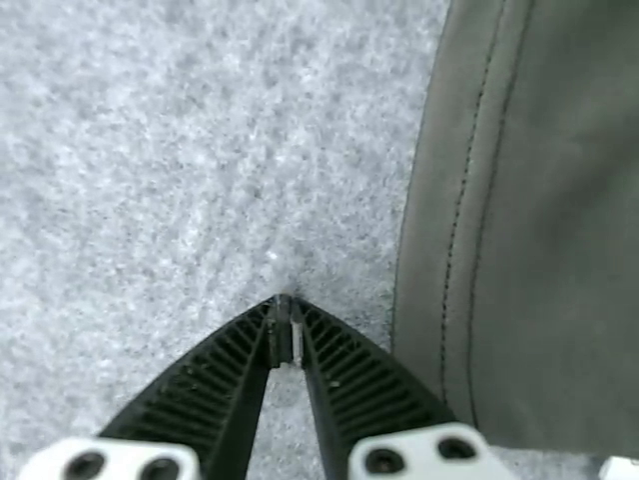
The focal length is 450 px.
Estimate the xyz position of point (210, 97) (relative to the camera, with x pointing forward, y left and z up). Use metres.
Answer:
(0.111, 0.024, 0.033)

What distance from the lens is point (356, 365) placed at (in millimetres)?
95

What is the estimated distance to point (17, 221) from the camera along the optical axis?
11.9cm

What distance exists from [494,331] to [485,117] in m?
0.05

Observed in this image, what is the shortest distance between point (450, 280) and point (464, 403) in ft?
0.11

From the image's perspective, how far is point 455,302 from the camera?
11.5cm

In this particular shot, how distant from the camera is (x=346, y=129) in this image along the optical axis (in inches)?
4.40

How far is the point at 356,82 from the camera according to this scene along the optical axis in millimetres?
110

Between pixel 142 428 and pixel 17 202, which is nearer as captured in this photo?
pixel 142 428

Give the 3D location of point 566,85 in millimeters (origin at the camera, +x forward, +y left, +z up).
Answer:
(107, -61, 35)

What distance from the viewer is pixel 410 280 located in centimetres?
11.5

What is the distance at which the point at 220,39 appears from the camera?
0.11 metres

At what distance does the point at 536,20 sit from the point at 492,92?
18mm

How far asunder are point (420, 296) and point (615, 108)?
0.210 ft

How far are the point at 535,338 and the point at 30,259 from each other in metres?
0.13

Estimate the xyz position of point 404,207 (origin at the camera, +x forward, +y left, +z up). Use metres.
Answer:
(0.115, -0.025, 0.007)

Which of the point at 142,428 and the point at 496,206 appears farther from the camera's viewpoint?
the point at 496,206

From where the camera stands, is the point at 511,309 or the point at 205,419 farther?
the point at 511,309

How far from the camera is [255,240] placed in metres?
0.12

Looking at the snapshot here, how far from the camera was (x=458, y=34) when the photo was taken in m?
0.11

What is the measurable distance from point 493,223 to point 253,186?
60 mm
